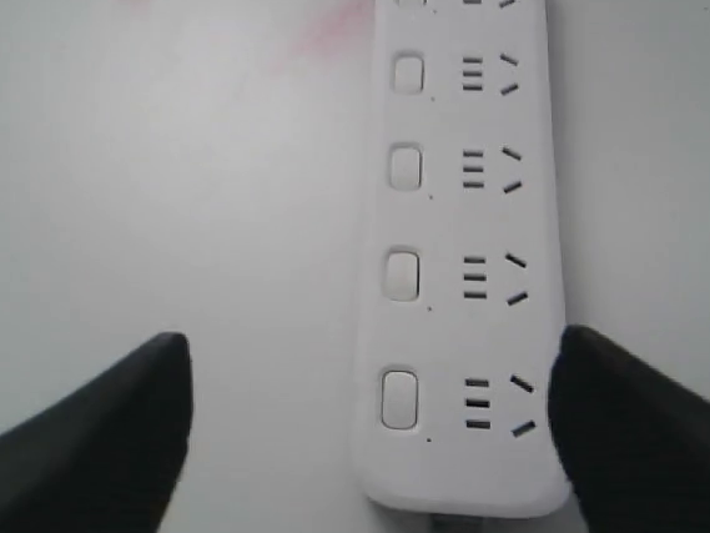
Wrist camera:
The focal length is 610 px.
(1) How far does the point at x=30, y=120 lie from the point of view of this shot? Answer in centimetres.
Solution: approx. 28.5 centimetres
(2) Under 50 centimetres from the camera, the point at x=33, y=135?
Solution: yes
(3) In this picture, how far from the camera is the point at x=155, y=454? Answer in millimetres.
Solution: approx. 75 millimetres
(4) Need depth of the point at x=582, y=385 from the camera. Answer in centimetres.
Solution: approx. 9.5 centimetres
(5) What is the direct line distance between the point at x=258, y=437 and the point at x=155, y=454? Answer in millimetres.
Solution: approx. 162 millimetres
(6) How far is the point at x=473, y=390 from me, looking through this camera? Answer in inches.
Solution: approx. 7.9 inches
